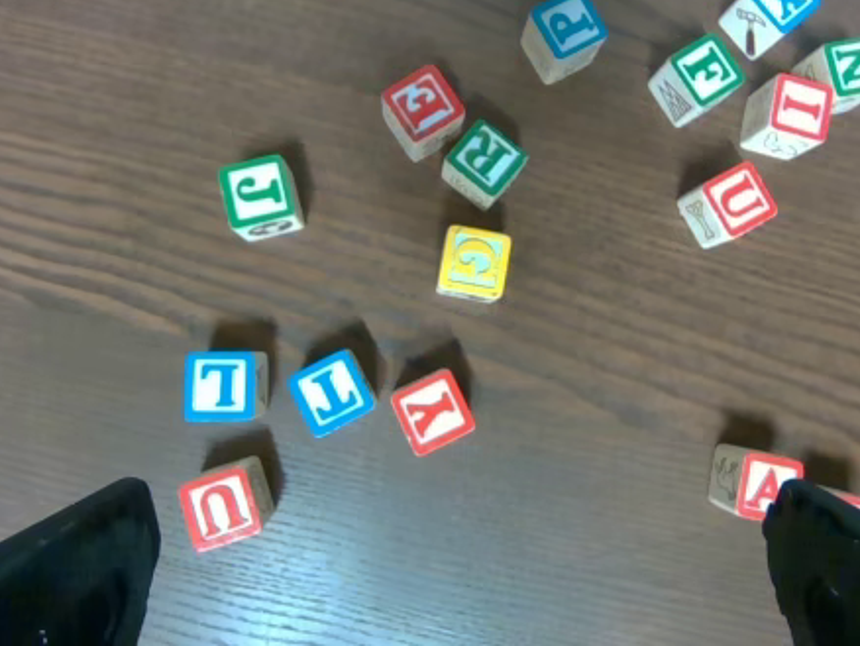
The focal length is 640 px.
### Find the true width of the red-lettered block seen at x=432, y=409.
3 cm

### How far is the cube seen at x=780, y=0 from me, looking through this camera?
32 cm

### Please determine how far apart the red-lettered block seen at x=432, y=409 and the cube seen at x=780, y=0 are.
27 cm

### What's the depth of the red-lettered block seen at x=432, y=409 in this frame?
29 cm

